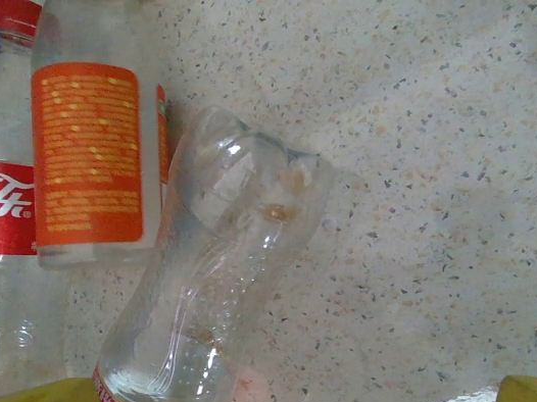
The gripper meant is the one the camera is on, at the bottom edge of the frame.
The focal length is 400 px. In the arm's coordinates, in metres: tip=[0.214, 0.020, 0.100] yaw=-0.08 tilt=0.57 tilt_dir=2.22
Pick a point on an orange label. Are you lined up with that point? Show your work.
Orange label: pixel (86, 102)
Going straight down, the gripper lands at: (376, 317)
Error right in the picture ≈ -0.102 m
Error up in the picture ≈ 0.090 m
Picture right, in the arm's axes = (cos(yaw), sin(yaw)) = (cos(-0.08), sin(-0.08)) = (0.997, -0.080)
Picture up, in the arm's axes = (-sin(yaw), cos(yaw)) = (0.080, 0.997)
Move = error right × picture right + error up × picture up = -0.102 × (0.997, -0.080) + 0.090 × (0.080, 0.997) = (-0.094, 0.098) m
Goal = tip + move = (0.214, 0.020) + (-0.094, 0.098) = (0.120, 0.118) m
Distance to move = √((-0.094)² + 0.098²) = 0.136 m
Lined up (within 0.02 m)? 0.136 ≥ 0.02, so no
